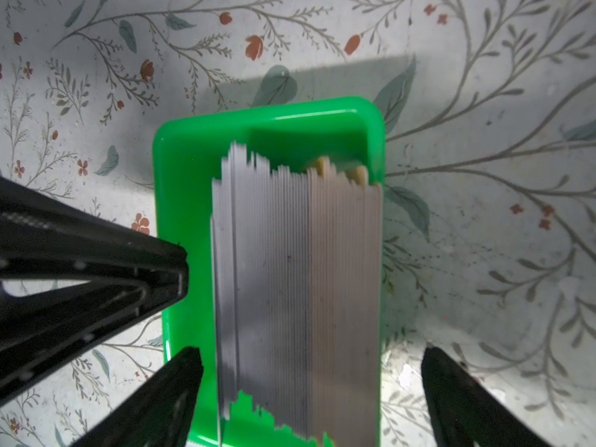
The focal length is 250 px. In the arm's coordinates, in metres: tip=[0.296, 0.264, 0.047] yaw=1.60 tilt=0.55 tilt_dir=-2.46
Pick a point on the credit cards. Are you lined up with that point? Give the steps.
Credit cards: at (296, 289)
Going straight down, the gripper lands at: (309, 361)
Gap right in the picture ≈ 0.000 m
Gap up in the picture ≈ 0.029 m
Picture right, in the arm's axes = (cos(yaw), sin(yaw)) = (cos(1.60), sin(1.60)) = (-0.029, 1.000)
Picture up, in the arm's axes = (-sin(yaw), cos(yaw)) = (-1.000, -0.029)
Move = gap right × picture right + gap up × picture up = 0.000 × (-0.029, 1.000) + 0.029 × (-1.000, -0.029) = (-0.029, -0.001) m
Target = tip + move = (0.296, 0.264) + (-0.029, -0.001) = (0.267, 0.263) m
Length of the move = √((-0.029)² + (-0.001)²) = 0.029 m
Lined up (within 0.02 m)? 0.029 ≥ 0.02, so no
